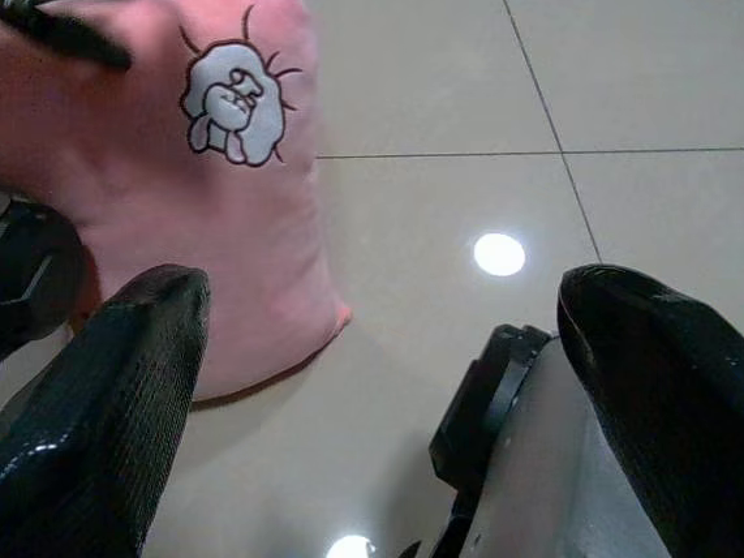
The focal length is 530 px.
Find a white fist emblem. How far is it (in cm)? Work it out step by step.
Position in the image: (233, 102)
Endpoints: (222, 154), (252, 44)
Size in pixels = sqrt((252 - 222)**2 + (154 - 44)**2) = 114 px
Real size ~ 7.4 cm
Depth = focal length * real size / size in pixels = 530 * 7.4 / 114 = 34.4 cm
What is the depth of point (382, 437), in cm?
50.7
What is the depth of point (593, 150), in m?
0.72
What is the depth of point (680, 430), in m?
0.07
